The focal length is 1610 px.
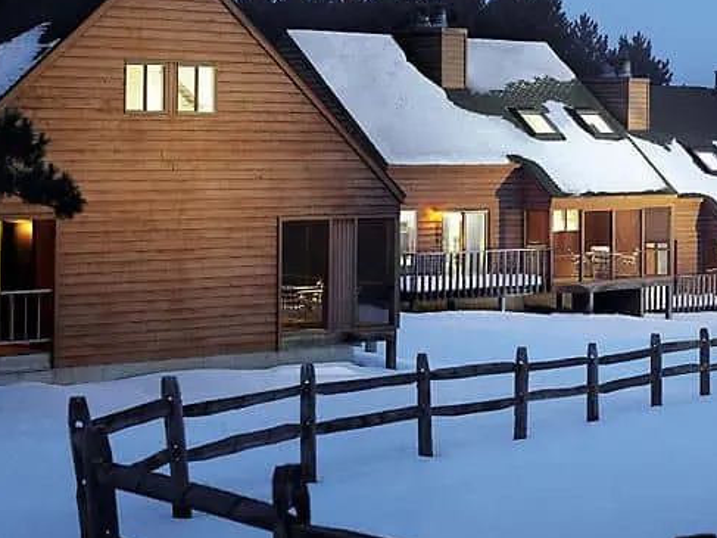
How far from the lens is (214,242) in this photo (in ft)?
93.4

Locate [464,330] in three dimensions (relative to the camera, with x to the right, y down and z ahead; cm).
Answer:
(242, 141, 3670)

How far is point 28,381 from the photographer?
26.2 m

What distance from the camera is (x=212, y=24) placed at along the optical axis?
93.1 feet

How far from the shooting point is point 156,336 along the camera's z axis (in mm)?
27769

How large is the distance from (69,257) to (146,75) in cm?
343

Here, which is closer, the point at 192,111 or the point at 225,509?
the point at 225,509

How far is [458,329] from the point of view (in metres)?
37.0

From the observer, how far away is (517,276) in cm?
4250

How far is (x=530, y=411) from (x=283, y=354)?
761 cm

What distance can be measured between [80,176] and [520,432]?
397 inches

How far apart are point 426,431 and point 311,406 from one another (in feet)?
8.33

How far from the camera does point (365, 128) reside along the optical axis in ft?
142

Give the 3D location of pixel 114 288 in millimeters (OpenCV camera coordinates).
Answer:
(-4110, 324, 27274)

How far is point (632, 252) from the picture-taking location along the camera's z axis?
50.2 metres

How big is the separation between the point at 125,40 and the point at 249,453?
10.5 meters

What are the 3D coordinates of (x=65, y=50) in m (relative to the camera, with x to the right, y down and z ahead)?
(-4.76, -3.54, 26.45)

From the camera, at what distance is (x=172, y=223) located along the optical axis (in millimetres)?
27868

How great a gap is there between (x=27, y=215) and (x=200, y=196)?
358 cm

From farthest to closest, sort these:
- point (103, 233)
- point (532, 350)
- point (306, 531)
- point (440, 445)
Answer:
point (532, 350)
point (103, 233)
point (440, 445)
point (306, 531)

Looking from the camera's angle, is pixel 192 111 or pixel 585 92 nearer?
pixel 192 111

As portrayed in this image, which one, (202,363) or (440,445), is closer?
(440,445)

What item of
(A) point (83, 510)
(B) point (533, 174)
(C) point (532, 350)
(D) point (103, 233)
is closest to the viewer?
(A) point (83, 510)
